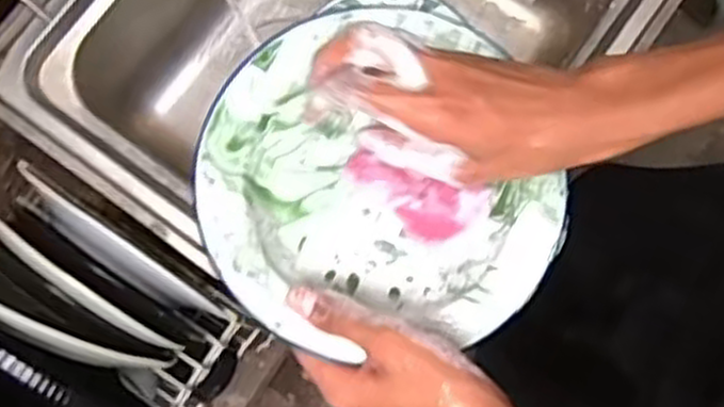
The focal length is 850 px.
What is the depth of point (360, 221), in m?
0.49
